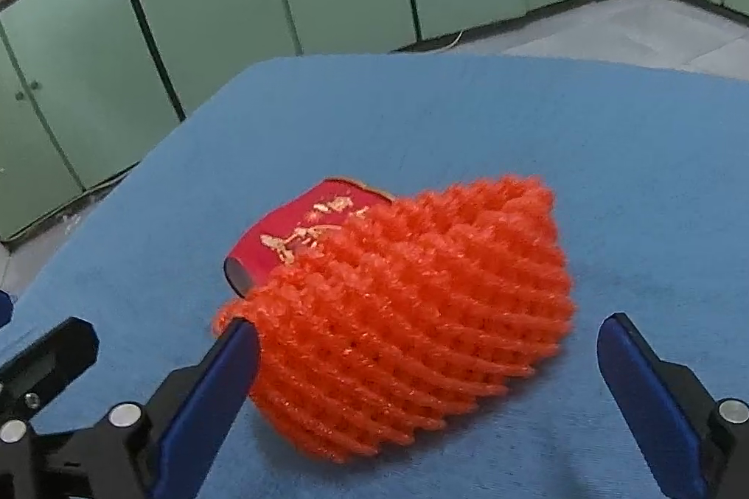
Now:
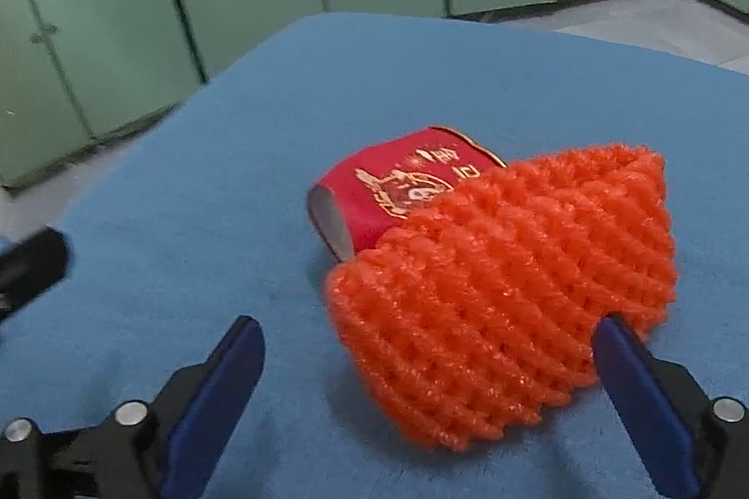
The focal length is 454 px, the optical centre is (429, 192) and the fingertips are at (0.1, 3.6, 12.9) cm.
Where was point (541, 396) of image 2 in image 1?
[410, 422]
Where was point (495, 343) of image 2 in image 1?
[357, 378]
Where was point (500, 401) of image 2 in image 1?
[366, 425]
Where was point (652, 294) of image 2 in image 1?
[536, 330]
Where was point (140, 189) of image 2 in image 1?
[106, 240]
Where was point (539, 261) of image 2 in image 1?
[395, 307]
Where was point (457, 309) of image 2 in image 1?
[316, 350]
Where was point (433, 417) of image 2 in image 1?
[311, 436]
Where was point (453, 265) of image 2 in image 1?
[310, 312]
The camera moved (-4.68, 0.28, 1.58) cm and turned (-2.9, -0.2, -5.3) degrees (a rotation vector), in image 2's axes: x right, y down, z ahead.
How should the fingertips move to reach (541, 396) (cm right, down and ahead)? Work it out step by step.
Same point in image 1: (410, 422)
Lens distortion: too large to triangulate
Depth by eye ≈ 12.1 cm
Right of the camera ≈ 3.3 cm
Down from the camera ≈ 6.0 cm
From the fingertips = (right, down, depth) - fingertips = (3.3, 6.0, 12.1) - (0.1, 3.6, 12.9) = (3.2, 2.4, -0.8) cm
Between the fingers? no
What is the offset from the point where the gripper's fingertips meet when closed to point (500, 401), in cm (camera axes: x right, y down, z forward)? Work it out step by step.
Same point in image 1: (366, 425)
Lens distortion: too large to triangulate
Depth by eye ≈ 11.7 cm
Right of the camera ≈ 2.0 cm
Down from the camera ≈ 5.9 cm
From the fingertips = (right, down, depth) - fingertips = (2.0, 5.9, 11.7) - (0.1, 3.6, 12.9) = (1.9, 2.3, -1.2) cm
Between the fingers? no
